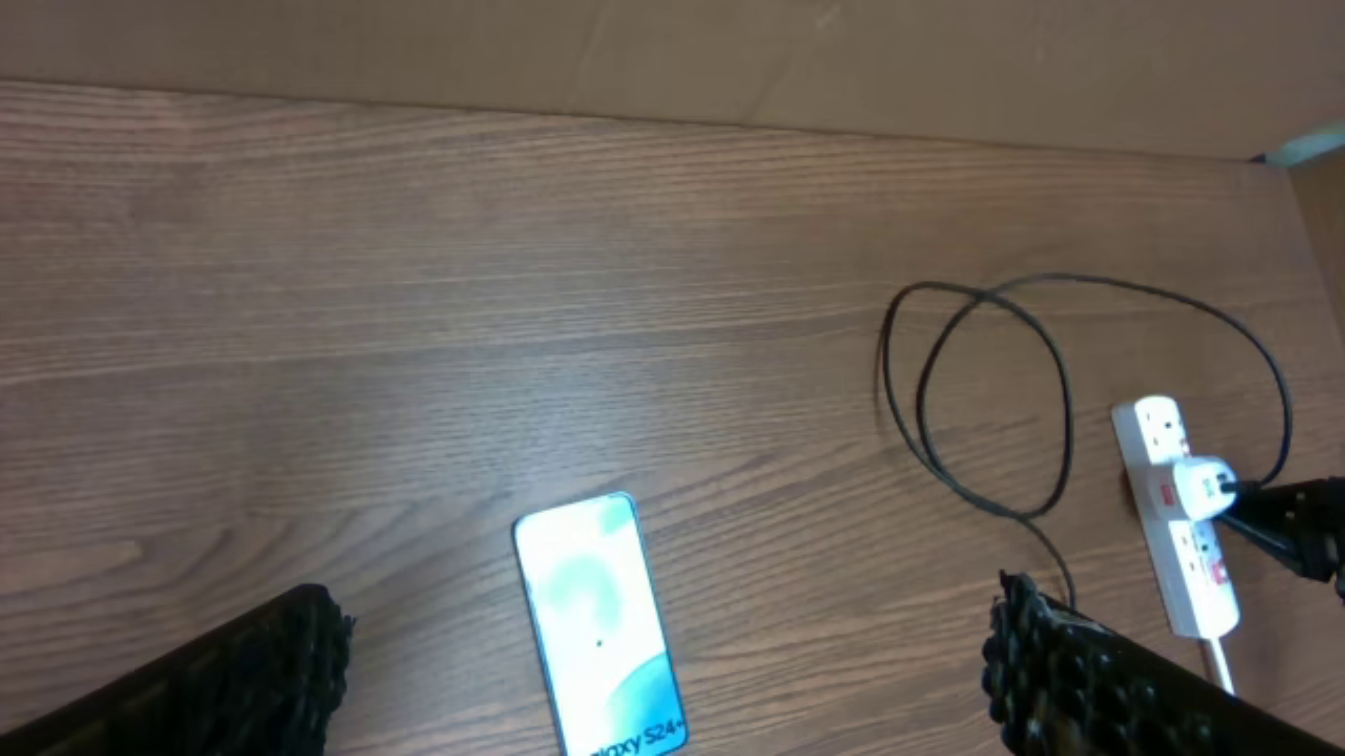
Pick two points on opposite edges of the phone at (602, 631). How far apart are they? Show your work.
Physical size ≈ 7.3 cm
Endpoints: (540, 646), (659, 618)
Size in pixels = √((659 − 540)² + (646 − 618)²) = 122 px
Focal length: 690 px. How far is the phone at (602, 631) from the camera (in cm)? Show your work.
Depth = focal length × physical size ÷ size in pixels = 690 × 7.3 ÷ 122 = 41.3 cm
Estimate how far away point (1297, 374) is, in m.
0.737
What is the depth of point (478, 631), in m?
0.393
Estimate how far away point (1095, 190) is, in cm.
68.1
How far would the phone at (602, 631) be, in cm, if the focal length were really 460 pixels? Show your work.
Depth = focal length × physical size ÷ size in pixels = 460 × 7.3 ÷ 122 = 27.5 cm
